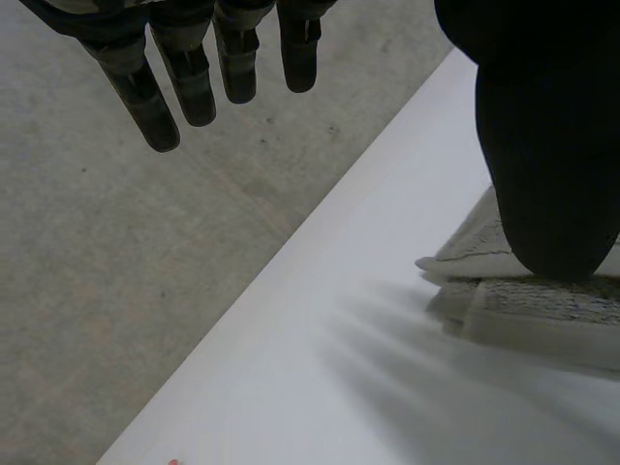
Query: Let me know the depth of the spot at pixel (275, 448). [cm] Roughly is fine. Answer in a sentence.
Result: From the look of it, the spot at pixel (275, 448) is 29 cm from the camera.
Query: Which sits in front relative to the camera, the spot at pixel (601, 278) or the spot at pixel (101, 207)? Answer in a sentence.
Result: Weighing the spot at pixel (601, 278) against the spot at pixel (101, 207) for camera distance, the nearer is the spot at pixel (601, 278).
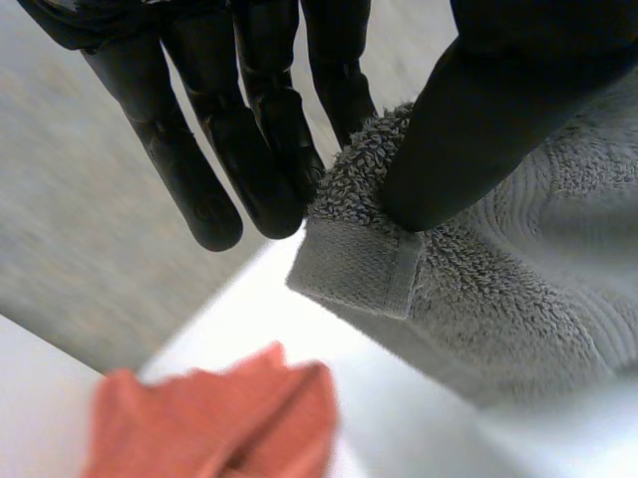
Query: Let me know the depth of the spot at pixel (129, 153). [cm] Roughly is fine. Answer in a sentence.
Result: From the look of it, the spot at pixel (129, 153) is 61 cm from the camera.
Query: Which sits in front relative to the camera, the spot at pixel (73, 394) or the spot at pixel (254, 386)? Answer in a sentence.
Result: Weighing the spot at pixel (73, 394) against the spot at pixel (254, 386) for camera distance, the nearer is the spot at pixel (254, 386).
